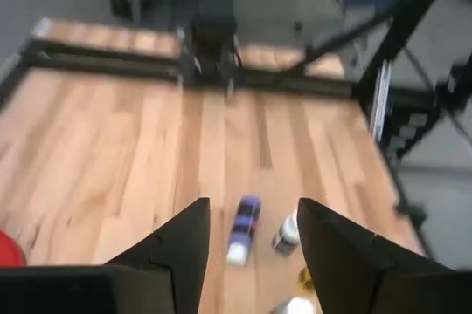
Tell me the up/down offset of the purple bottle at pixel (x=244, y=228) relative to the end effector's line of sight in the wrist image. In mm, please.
Down 170 mm
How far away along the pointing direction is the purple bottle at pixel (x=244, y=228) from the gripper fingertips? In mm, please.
242 mm
